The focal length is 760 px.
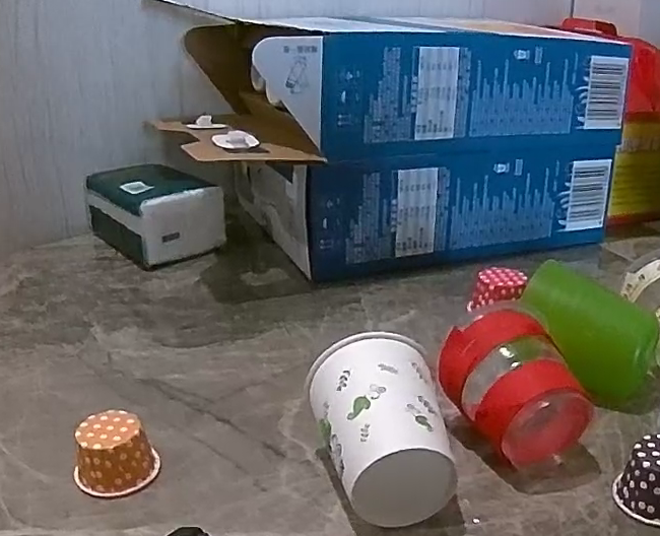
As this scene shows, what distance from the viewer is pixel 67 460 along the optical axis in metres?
0.408

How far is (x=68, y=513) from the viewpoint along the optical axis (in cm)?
36.4

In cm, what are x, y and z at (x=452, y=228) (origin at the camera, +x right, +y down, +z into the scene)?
(10.6, -3.5, 65.8)

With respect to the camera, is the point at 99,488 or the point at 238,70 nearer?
the point at 99,488

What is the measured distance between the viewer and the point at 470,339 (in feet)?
1.317

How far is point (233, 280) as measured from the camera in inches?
25.27

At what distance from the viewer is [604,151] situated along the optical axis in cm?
69.1

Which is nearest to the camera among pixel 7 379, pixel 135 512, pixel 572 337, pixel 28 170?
pixel 135 512

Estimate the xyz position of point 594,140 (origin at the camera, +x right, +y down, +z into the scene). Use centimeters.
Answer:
(24.6, -12.5, 68.2)

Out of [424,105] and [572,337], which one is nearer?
[572,337]

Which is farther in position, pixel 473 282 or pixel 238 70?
pixel 238 70

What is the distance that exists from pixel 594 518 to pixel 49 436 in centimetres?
31.7

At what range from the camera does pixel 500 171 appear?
2.142 ft

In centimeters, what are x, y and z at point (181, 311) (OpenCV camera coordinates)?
(-11.8, 3.2, 59.1)

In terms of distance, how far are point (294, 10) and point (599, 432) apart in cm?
58.4

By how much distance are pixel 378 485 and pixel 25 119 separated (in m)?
0.581

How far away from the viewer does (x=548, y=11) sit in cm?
93.5

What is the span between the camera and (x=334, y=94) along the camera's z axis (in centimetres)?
56.8

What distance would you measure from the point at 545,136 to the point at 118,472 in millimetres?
471

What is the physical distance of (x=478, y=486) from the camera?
37.5cm

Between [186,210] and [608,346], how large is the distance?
400 millimetres

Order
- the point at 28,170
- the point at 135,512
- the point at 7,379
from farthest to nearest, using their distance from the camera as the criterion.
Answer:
1. the point at 28,170
2. the point at 7,379
3. the point at 135,512

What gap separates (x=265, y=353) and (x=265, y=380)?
35 mm
